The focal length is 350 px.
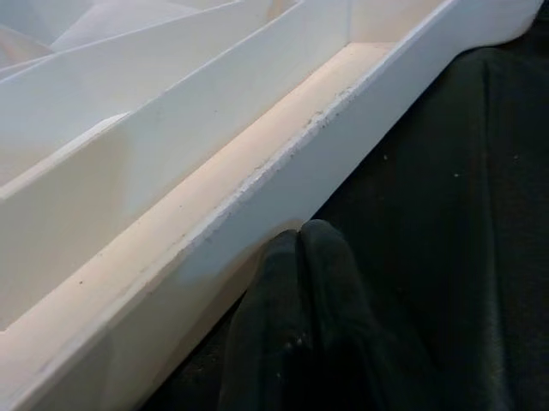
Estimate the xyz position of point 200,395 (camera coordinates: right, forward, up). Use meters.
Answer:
(-0.017, 0.082, -0.046)

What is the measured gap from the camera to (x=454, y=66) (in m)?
0.169

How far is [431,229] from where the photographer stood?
0.363 ft

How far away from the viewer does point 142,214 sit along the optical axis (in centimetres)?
11.6

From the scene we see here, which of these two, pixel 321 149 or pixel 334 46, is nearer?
pixel 321 149

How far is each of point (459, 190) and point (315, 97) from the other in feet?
0.244

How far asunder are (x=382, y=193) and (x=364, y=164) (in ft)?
0.050

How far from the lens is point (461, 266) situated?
0.099 meters

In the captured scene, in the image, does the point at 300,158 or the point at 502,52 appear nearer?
the point at 300,158

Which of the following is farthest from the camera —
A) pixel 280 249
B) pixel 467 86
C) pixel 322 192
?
pixel 467 86

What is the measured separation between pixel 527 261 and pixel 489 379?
0.116 feet

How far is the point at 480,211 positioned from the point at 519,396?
5.0 centimetres

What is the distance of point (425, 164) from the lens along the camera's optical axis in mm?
128

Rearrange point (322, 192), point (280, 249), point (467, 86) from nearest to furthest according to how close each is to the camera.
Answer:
point (280, 249)
point (322, 192)
point (467, 86)

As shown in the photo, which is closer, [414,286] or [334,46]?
[414,286]

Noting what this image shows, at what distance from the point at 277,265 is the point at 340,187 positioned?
0.199 ft

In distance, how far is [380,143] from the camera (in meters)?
0.139

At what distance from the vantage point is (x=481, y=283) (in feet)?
0.310

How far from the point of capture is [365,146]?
0.418 feet

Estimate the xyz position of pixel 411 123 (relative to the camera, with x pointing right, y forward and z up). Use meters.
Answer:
(0.058, 0.148, 0.032)

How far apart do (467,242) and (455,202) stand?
0.057 ft

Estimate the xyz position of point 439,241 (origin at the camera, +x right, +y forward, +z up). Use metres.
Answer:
(0.051, 0.107, -0.013)

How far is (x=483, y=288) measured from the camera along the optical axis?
0.307 feet
